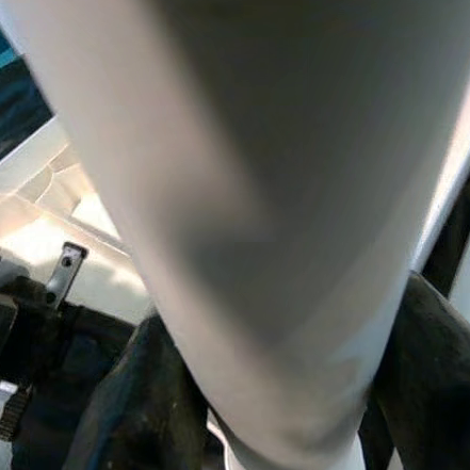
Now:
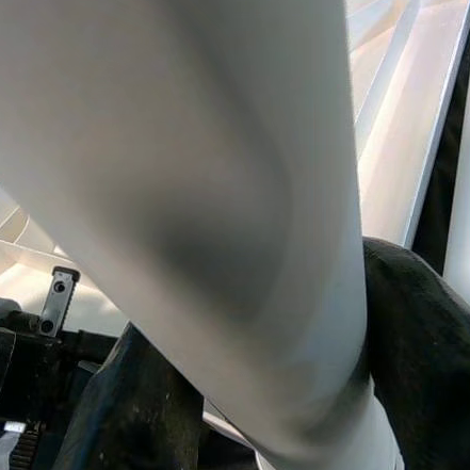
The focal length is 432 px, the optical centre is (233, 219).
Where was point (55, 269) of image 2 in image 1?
[66, 244]
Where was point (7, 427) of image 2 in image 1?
[1, 386]
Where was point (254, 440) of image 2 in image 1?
on the gripper
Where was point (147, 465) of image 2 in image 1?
on the gripper
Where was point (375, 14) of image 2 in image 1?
hidden
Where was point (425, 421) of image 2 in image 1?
on the gripper
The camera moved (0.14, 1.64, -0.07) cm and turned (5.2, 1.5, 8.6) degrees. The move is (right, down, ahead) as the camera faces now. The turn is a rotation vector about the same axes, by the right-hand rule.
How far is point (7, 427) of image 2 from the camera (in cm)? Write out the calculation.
Match in image 1: (1, 386)
Lens distortion: small
With the camera's turn undone = (1, 386) rotated by (-5.2, -1.5, -8.6) degrees = (8, 472)
Parallax in y = 472 - 427 = 45 px
Pixels from centre = 472 - 219 = 253 px
Depth = (focal length · move down - pixels from centre · move ahead) / parallax = (432 · 1.64 - 253 · (-0.07)) / 45 = (708.48 - (-17.71)) / 45 = 726.19 / 45 = 16.1 cm
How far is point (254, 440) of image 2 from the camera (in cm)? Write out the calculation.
Match in image 1: it moves with the camera, so can't triangulate
Depth ≈ 7.2 cm
